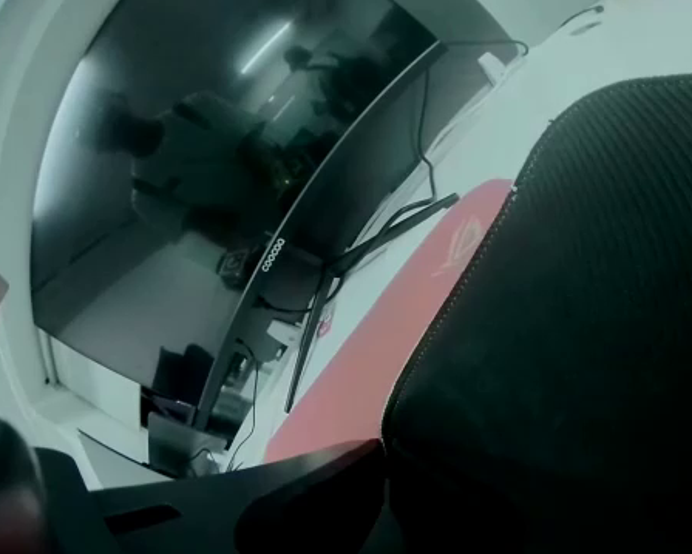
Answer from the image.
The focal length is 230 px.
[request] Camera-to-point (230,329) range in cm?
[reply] 29.7 centimeters
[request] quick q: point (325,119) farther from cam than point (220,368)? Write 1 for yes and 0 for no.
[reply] 0
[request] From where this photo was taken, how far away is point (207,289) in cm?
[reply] 27.7 centimeters
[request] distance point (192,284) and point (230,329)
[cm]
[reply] 7.4 centimeters
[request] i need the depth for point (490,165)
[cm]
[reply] 20.0 centimeters
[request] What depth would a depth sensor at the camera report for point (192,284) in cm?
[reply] 27.2 centimeters
